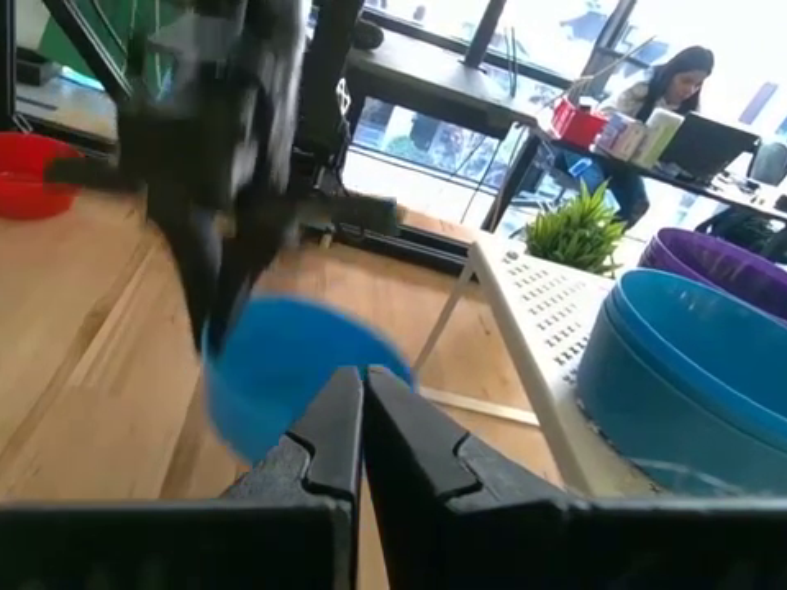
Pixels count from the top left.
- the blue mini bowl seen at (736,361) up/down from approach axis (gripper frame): 7.3 centimeters down
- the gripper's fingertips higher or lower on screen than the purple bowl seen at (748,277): lower
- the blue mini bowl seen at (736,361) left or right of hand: right
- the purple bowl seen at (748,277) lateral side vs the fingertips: right
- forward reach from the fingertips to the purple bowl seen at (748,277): 24.1 centimeters
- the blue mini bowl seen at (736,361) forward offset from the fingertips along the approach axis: 15.3 centimeters
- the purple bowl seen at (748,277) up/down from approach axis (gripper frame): 5.5 centimeters down
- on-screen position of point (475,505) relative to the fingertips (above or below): below
